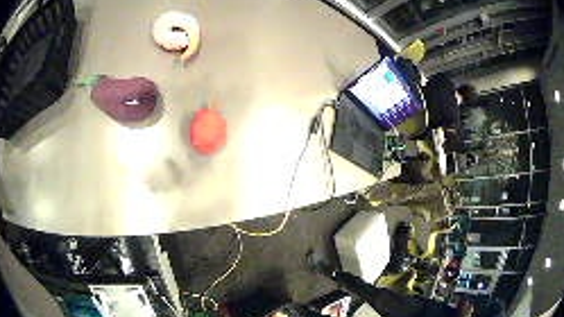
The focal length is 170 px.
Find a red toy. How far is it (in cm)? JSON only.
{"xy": [207, 130], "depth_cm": 31.2}
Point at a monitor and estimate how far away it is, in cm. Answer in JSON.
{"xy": [383, 91], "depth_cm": 60.0}
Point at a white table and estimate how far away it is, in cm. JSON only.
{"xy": [266, 64], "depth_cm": 46.7}
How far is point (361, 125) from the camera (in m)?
0.667
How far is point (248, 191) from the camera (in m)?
0.405
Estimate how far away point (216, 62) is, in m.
0.387
